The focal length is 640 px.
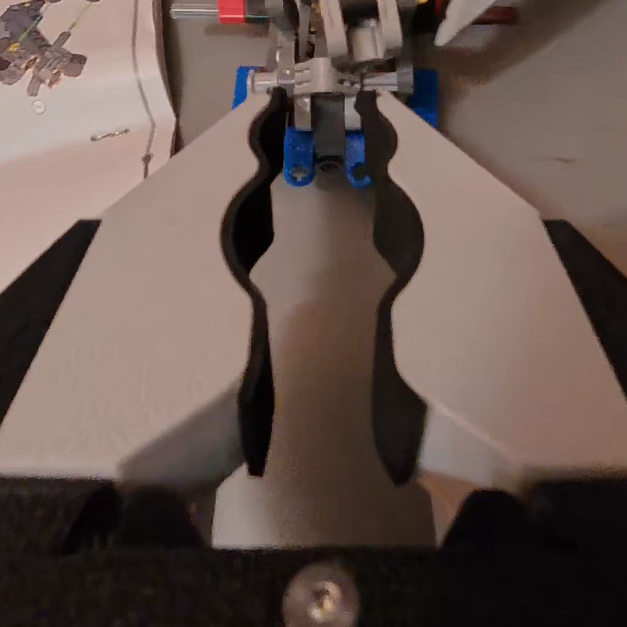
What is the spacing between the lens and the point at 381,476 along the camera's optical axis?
0.163m

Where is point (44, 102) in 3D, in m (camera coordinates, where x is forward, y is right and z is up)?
(0.193, -0.085, 0.067)

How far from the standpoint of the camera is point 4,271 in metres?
0.186

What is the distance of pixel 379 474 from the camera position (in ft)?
0.536

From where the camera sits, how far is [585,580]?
0.058m

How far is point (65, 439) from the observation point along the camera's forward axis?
0.234 feet

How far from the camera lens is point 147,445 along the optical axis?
0.071m

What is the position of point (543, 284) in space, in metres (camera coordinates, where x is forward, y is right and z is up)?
(0.086, 0.031, 0.005)

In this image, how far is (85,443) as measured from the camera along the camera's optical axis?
0.071 metres

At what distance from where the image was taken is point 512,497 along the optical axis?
68mm

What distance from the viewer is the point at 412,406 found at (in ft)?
0.244
